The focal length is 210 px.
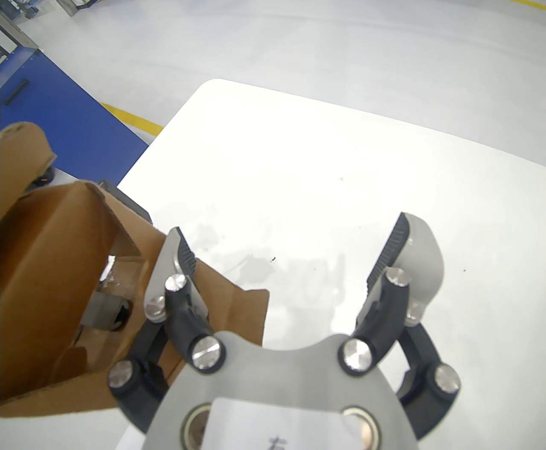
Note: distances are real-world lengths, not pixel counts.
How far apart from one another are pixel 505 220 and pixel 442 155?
15.2 cm

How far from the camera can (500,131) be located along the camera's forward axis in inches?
41.85

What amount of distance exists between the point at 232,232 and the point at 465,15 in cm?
247.5

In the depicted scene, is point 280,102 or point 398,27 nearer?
point 280,102

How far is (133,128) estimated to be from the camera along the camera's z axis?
169.2 centimetres

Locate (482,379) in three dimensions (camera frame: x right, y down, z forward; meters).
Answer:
(0.281, 0.227, 0.259)

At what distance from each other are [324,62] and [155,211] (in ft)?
5.526

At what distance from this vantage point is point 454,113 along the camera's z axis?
1157 mm

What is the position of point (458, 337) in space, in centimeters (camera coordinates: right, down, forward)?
(25.9, 17.6, 28.4)

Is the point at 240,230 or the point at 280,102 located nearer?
the point at 240,230

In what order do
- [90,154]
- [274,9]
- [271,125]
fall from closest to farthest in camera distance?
1. [271,125]
2. [90,154]
3. [274,9]

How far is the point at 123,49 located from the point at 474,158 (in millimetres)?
3653

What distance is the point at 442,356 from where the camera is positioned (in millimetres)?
280

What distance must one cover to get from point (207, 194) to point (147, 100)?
197.7cm

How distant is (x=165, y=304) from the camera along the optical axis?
0.074m

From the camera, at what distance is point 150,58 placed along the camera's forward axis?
2.103 metres

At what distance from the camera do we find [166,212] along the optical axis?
466 millimetres

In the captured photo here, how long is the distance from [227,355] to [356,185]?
1.294 ft

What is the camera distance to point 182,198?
0.471 m

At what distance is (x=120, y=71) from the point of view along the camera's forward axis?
7.018ft

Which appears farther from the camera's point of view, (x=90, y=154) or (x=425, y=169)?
(x=90, y=154)

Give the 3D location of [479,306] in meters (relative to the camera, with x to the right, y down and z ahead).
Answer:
(0.299, 0.136, 0.293)

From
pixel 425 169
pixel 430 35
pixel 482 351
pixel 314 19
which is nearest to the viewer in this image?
pixel 482 351
